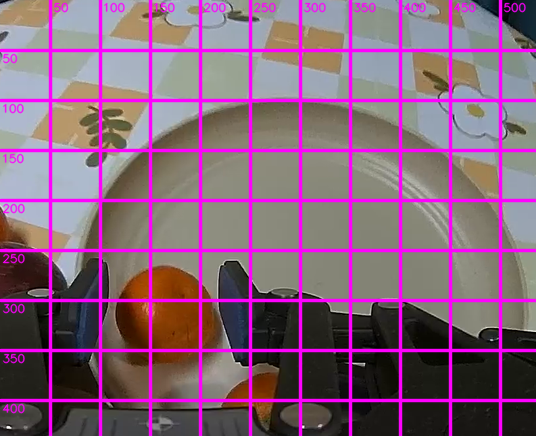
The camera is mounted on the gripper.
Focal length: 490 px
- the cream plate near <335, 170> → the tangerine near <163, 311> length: 124 millimeters
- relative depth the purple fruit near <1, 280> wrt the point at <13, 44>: -163 millimeters
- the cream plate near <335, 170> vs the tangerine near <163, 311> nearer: the tangerine
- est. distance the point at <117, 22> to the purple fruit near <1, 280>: 256 millimeters
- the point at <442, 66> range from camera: 351 millimeters
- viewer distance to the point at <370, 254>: 234 millimeters
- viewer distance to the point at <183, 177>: 235 millimeters
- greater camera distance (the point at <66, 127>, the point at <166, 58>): the point at <166, 58>
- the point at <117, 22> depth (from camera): 335 millimeters
